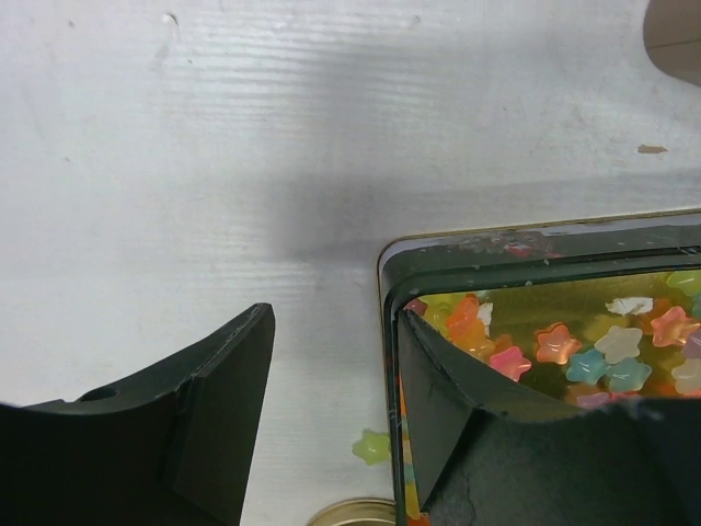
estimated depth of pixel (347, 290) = 204 mm
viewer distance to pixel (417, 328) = 120 mm
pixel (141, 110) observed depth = 172 mm
